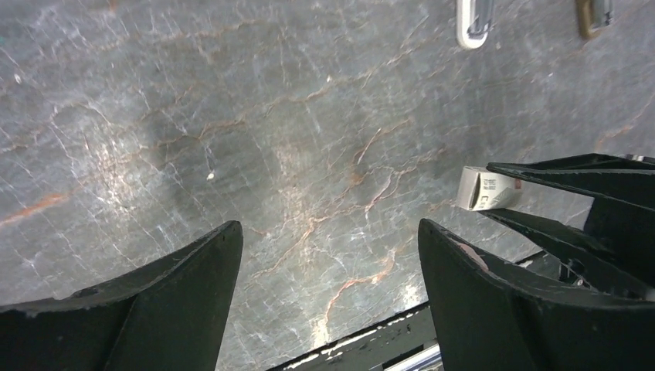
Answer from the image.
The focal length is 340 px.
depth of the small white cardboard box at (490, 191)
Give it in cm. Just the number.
24.4
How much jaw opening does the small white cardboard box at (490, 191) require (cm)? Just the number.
2.7
